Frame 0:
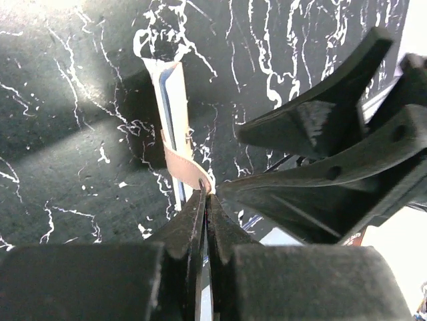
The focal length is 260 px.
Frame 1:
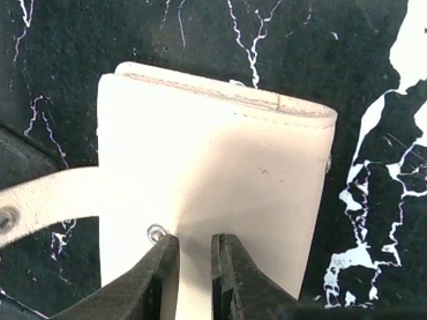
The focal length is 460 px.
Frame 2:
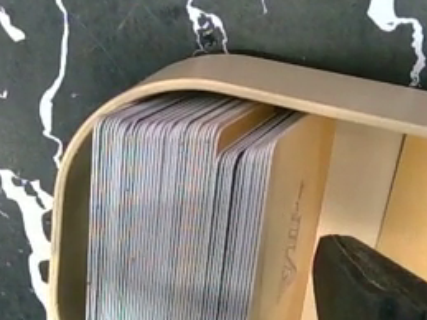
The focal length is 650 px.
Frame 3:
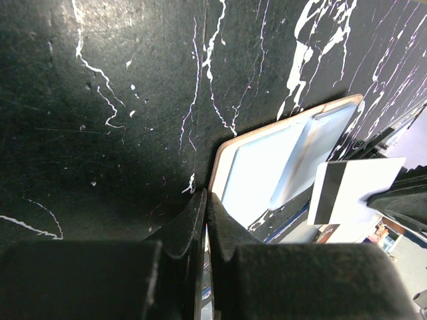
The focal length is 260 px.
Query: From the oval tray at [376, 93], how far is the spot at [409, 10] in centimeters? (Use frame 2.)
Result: ~3.0 centimetres.
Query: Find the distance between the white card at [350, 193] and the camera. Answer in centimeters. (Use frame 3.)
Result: ~19.5 centimetres.
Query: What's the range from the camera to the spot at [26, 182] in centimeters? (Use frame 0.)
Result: ~19.2 centimetres.
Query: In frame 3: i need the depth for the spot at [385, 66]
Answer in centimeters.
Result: ~23.6 centimetres.
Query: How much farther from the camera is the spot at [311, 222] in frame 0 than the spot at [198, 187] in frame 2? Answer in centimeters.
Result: 3.0 centimetres.
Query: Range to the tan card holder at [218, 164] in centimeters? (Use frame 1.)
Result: ~14.1 centimetres.
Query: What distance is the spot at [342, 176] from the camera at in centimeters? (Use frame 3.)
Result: ~18.2 centimetres.
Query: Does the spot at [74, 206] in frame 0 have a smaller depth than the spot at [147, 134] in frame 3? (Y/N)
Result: N.
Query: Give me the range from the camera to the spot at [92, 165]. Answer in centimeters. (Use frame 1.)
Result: ~18.1 centimetres.
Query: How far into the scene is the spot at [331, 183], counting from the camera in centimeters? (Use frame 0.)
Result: ~13.1 centimetres.
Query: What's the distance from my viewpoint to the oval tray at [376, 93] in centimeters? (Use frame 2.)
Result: ~15.6 centimetres.
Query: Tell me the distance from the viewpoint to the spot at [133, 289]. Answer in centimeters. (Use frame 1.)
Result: ~9.2 centimetres.
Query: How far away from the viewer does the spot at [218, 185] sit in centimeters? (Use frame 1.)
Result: ~14.3 centimetres.
